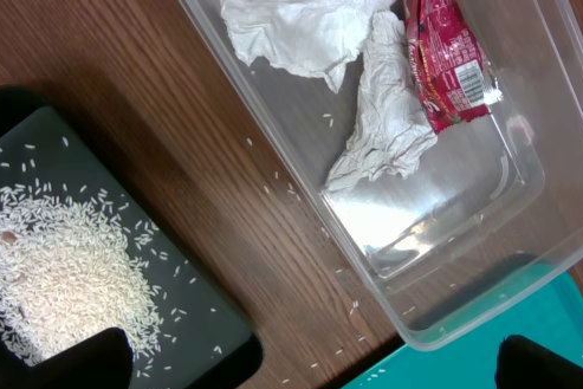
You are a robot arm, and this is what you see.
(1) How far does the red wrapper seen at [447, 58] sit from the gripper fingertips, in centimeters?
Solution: 25.6
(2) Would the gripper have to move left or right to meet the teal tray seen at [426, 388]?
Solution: right
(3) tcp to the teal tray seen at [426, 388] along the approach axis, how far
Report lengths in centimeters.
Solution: 19.1
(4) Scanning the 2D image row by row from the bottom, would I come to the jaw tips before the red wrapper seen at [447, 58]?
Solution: yes
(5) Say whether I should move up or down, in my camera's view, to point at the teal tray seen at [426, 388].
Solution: down
